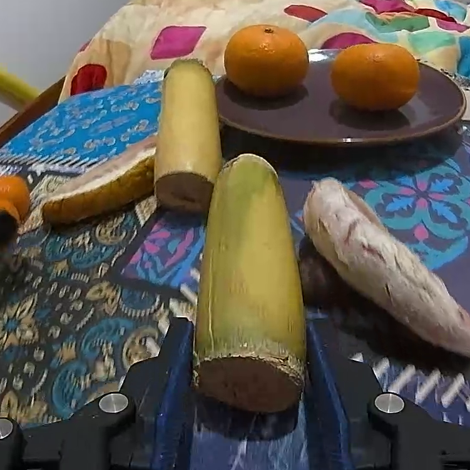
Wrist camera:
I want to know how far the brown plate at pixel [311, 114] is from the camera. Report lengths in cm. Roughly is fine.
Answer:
Close to 27cm.
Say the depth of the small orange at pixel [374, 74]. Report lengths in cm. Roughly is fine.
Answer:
That's 23cm.
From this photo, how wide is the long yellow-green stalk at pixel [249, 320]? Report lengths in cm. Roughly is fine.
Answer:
About 3cm, judging by the image.
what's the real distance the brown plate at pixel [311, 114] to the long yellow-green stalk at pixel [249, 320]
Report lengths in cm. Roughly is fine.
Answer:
Roughly 20cm.
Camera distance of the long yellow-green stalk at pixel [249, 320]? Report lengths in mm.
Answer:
About 105mm from the camera.
